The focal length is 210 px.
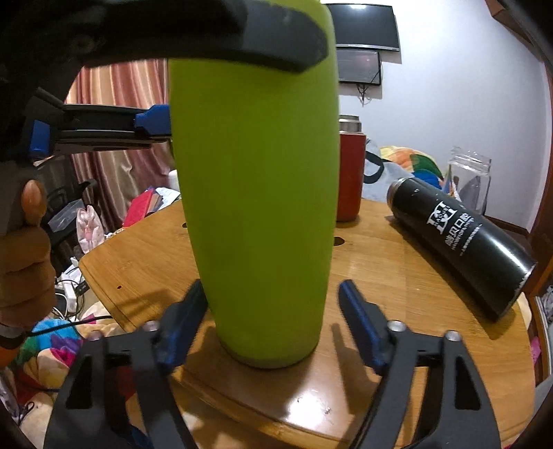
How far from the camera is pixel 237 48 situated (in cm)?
3.3

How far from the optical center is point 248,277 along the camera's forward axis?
0.232ft

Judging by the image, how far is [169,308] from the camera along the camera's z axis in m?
0.081

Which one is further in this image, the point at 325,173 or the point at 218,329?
the point at 218,329

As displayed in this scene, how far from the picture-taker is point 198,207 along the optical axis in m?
0.066

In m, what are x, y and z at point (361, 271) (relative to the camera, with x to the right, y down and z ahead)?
(0.079, 0.037, 0.174)

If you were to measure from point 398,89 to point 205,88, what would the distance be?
1.818m

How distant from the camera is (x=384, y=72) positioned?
3.704 feet

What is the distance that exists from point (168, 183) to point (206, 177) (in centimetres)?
198.3

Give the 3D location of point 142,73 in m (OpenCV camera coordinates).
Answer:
(-1.181, -1.435, 1.283)

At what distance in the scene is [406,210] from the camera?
0.691 ft

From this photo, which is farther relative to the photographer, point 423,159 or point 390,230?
point 423,159

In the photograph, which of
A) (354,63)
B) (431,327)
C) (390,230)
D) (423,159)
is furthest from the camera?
(354,63)

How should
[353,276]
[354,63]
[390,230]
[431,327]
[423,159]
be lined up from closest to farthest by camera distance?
1. [431,327]
2. [353,276]
3. [390,230]
4. [423,159]
5. [354,63]

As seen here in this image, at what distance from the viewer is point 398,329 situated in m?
0.068

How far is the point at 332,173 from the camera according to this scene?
68 millimetres

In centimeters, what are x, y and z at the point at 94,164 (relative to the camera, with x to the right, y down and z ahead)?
(-138.1, -51.4, 118.8)

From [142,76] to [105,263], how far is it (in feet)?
6.773

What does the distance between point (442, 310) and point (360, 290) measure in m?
0.076

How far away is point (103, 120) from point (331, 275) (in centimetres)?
19.7

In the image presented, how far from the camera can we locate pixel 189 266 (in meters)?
0.192

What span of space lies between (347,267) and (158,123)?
0.181 meters

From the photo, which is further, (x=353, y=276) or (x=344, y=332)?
(x=353, y=276)
